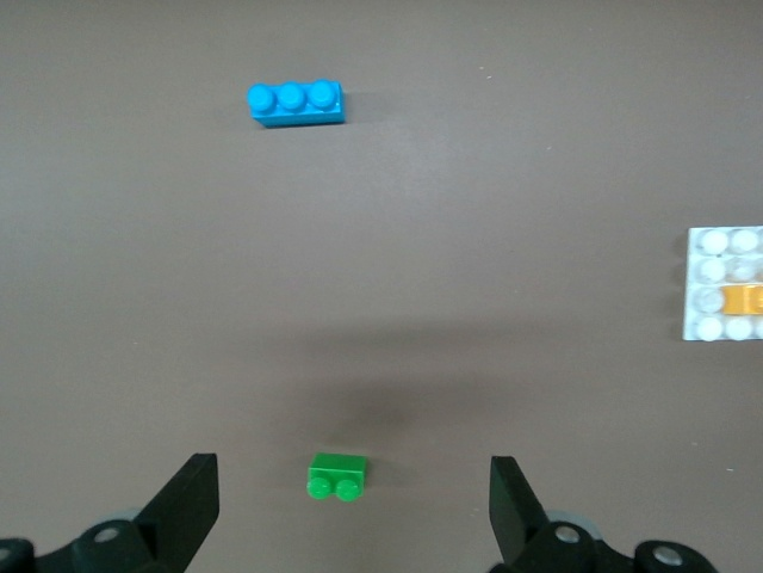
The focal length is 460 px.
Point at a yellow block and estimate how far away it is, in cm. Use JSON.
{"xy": [743, 297], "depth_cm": 48.5}
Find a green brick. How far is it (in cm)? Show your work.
Location: (337, 474)
Edges: (309, 474), (364, 479)
Apparent size = sqrt((364 - 309)**2 + (479 - 474)**2) = 55 px
Real size ~ 6.3 cm
Distance from the camera = focal length * real size / apparent size = 460 * 6.3 / 55 = 52.7 cm
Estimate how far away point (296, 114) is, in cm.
48.2
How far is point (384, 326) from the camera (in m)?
0.541
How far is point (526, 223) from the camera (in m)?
0.518
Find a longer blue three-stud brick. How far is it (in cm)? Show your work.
Location: (287, 104)
Edges: (250, 106), (343, 101)
Apparent size = sqrt((343 - 250)**2 + (106 - 101)**2) = 93 px
Real size ~ 9.4 cm
Distance from the camera = focal length * real size / apparent size = 460 * 9.4 / 93 = 46.5 cm
